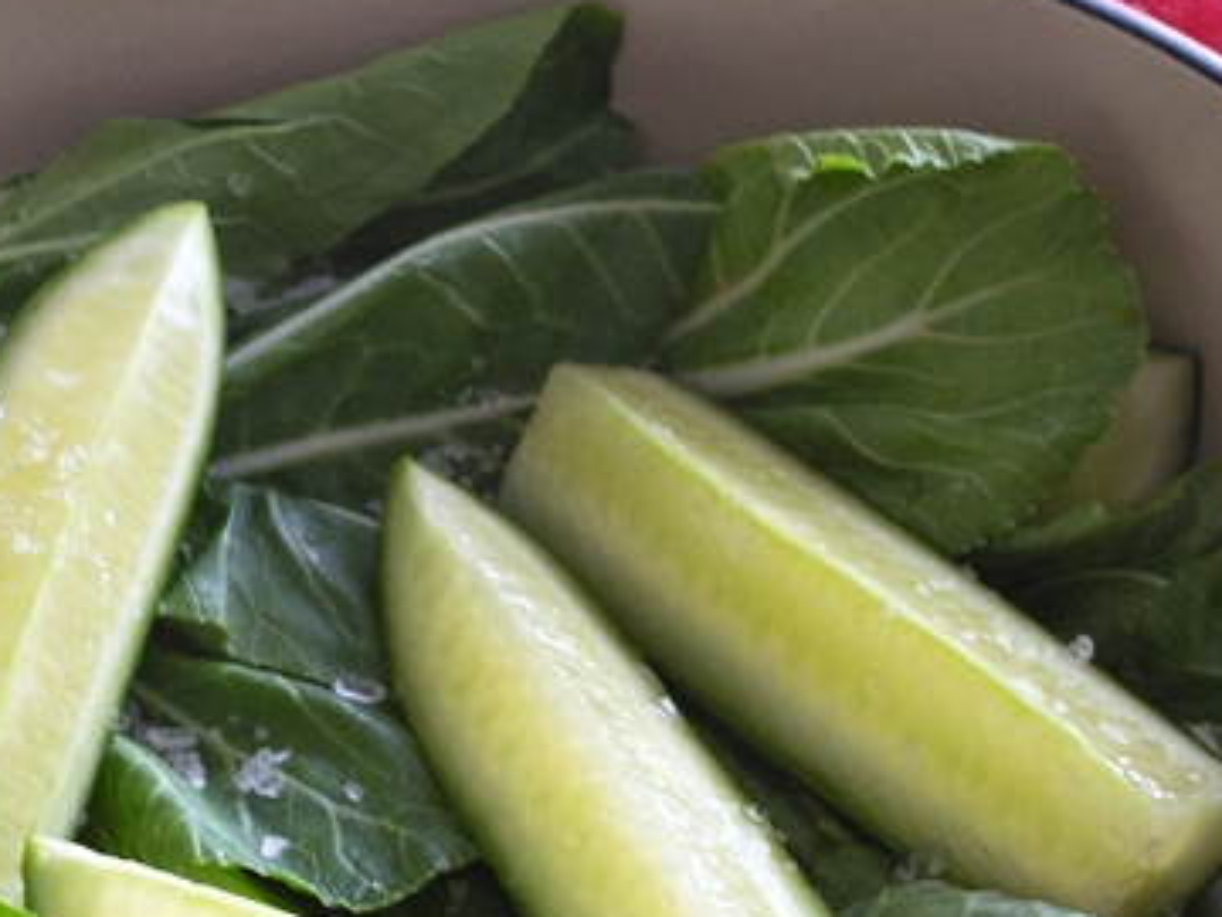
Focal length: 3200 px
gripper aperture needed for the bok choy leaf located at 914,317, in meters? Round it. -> 0.06 m
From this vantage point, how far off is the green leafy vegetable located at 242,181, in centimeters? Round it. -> 46 cm
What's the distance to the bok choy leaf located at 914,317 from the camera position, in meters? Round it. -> 0.45 m
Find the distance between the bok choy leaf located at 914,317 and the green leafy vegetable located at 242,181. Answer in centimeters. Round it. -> 10 cm
